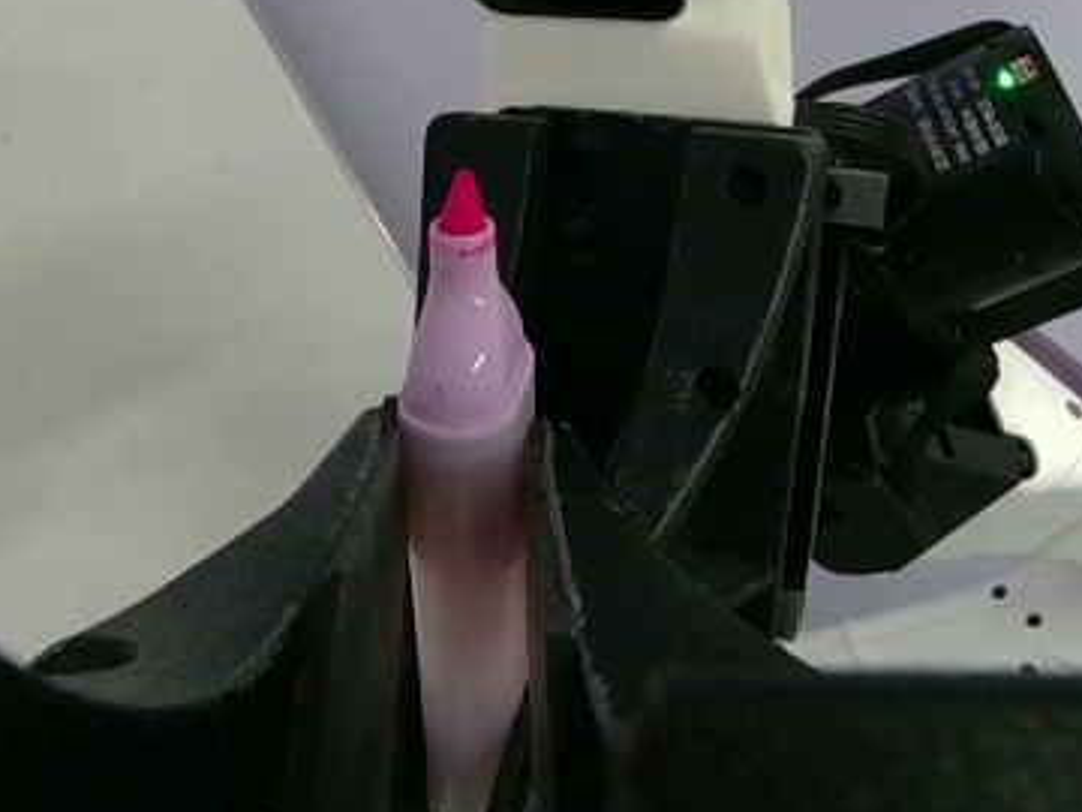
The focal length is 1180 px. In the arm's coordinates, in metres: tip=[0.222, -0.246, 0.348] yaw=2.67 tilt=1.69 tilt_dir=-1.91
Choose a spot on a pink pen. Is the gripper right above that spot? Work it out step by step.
Pink pen: at (467, 401)
Going straight down, the gripper lands: left of the picture
Gap right in the picture: about -0.012 m, after correcting for the viewing angle (in raw pixels, the point is right of the landing spot)
Gap up in the picture: about -0.008 m
Picture right, in the arm's axes = (cos(yaw), sin(yaw)) = (cos(2.67), sin(2.67)) = (-0.891, 0.454)
Picture up, in the arm's axes = (-sin(yaw), cos(yaw)) = (-0.454, -0.891)
Move = gap right * picture right + gap up * picture up = -0.012 * (-0.891, 0.454) + (-0.008) * (-0.454, -0.891) = (0.014, 0.002) m
New position = tip + move = (0.222, -0.246) + (0.014, 0.002) = (0.236, -0.244) m
Distance to move = sqrt(0.014^2 + 0.002^2) = 0.014 m
Lined up (within 0.02 m)? 0.014 < 0.02, so yes
